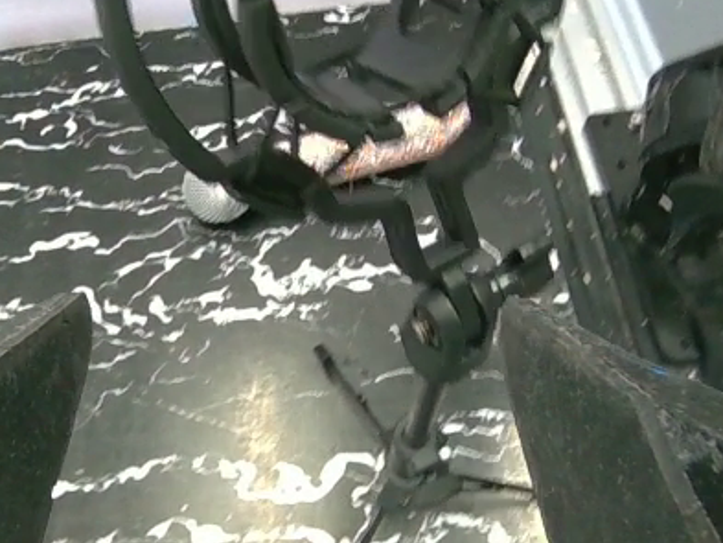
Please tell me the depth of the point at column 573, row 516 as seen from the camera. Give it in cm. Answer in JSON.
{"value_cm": 11.6}

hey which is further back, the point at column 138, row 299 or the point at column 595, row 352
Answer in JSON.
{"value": "point at column 138, row 299"}

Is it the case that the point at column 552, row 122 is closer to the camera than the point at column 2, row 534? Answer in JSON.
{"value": false}

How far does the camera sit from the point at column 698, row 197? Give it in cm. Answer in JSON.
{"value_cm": 43.0}

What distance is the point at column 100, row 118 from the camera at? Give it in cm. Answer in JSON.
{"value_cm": 57.8}

